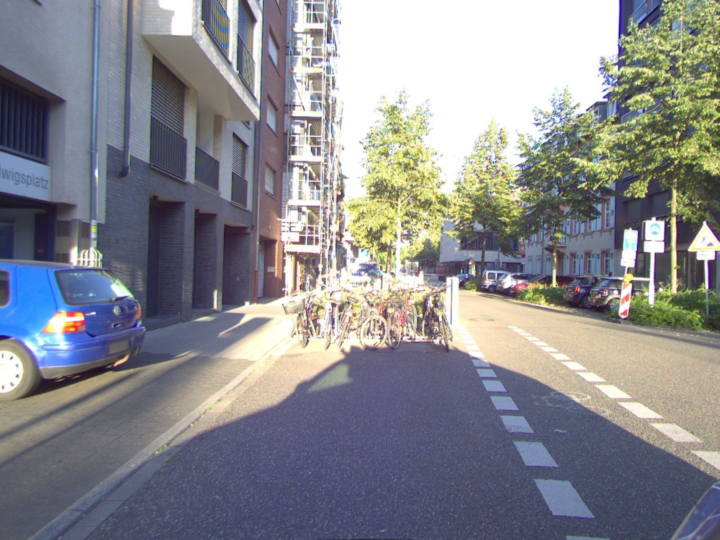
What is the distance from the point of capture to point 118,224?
27.1 ft

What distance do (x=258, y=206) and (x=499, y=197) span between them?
29586mm

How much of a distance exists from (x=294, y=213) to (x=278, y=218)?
3.49 ft

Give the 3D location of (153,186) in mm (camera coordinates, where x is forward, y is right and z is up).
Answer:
(9377, -4310, 1665)

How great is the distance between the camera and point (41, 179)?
657cm

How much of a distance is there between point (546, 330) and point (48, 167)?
1045 cm

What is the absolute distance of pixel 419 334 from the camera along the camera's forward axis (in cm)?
953

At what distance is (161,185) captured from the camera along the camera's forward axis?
385 inches

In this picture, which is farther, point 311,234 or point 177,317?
point 311,234

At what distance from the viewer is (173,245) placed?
11.0 m

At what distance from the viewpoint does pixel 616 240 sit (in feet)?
93.9

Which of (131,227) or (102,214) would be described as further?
(131,227)

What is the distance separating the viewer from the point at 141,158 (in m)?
8.97

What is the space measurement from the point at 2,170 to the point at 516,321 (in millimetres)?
11845

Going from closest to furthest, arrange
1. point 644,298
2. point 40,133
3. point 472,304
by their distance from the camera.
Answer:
point 40,133 < point 644,298 < point 472,304

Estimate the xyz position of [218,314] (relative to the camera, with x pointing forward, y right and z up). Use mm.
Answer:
(12841, -4044, -1232)

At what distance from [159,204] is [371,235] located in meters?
6.02

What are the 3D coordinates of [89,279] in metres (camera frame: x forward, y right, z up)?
(5.36, -3.21, -0.11)

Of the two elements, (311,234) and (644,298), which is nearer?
(644,298)

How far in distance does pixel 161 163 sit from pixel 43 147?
3.07m

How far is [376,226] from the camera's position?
12.7 m

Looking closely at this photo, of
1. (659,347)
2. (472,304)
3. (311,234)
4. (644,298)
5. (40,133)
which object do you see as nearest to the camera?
(40,133)

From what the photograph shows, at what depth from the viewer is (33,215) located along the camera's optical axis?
7333mm
